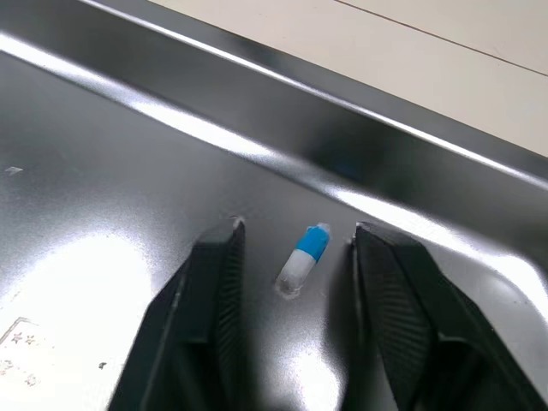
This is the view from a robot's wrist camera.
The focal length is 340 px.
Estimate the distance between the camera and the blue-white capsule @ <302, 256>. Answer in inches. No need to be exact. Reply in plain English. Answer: It's roughly 4 in from the lens.
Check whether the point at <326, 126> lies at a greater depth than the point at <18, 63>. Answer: no
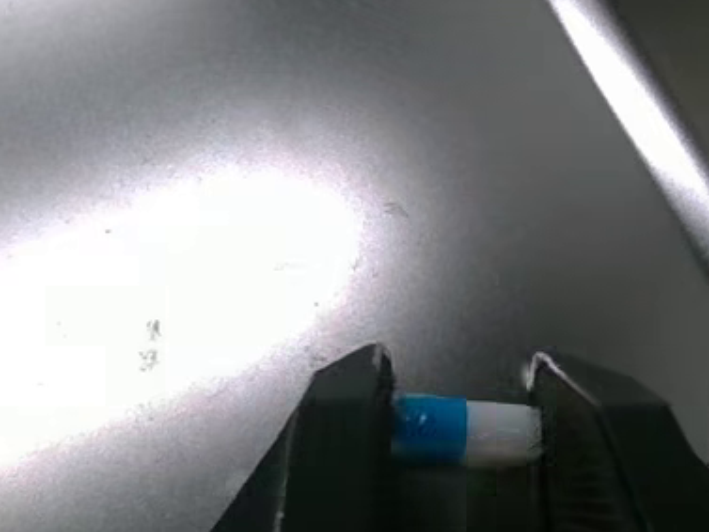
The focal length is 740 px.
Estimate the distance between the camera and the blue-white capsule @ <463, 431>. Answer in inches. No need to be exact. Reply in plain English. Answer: It's roughly 4 in from the lens.
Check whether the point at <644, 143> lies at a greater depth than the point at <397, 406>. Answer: yes
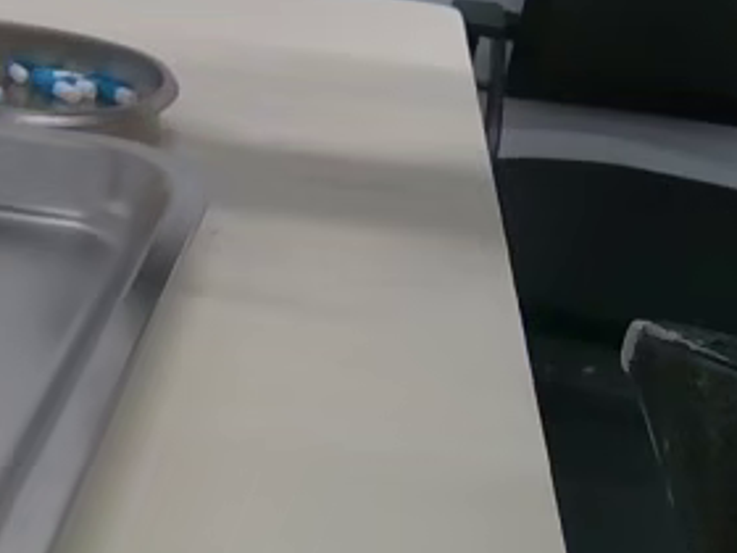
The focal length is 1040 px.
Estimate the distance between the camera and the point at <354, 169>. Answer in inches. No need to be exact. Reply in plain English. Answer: It's roughly 17 in from the lens.
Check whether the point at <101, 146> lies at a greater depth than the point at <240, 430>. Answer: yes
